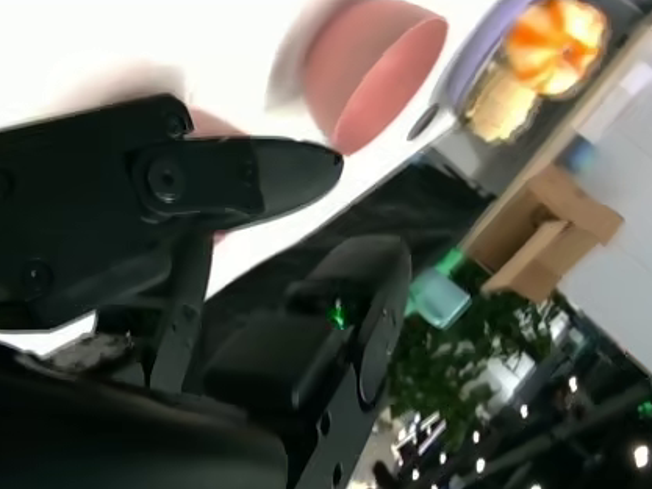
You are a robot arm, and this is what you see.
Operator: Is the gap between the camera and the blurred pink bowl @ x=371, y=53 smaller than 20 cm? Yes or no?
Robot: No.
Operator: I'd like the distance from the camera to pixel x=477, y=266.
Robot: 215 cm.
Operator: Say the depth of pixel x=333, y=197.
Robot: 74 cm.
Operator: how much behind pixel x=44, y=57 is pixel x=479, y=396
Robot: 349 cm.
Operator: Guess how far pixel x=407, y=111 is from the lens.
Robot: 71 cm.
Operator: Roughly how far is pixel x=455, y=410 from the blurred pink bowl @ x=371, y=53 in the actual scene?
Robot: 359 cm.
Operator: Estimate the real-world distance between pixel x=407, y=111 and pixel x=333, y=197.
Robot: 13 cm.
